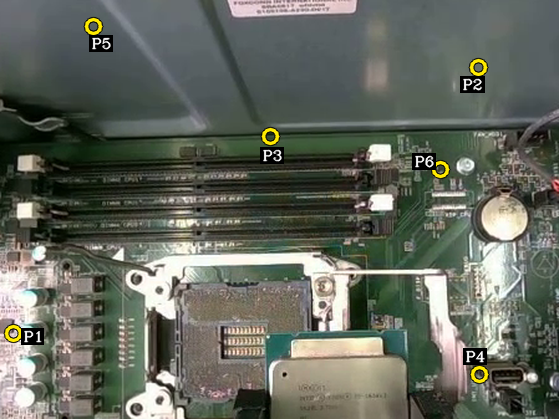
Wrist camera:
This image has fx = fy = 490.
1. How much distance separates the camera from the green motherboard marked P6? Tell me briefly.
Estimated at 214 mm.
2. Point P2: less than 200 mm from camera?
Yep.
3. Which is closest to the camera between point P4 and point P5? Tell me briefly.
Point P5.
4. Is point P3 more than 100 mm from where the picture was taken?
Yep.
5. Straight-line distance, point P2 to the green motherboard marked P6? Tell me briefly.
Around 69 mm, point to point.
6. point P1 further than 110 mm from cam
Yep.
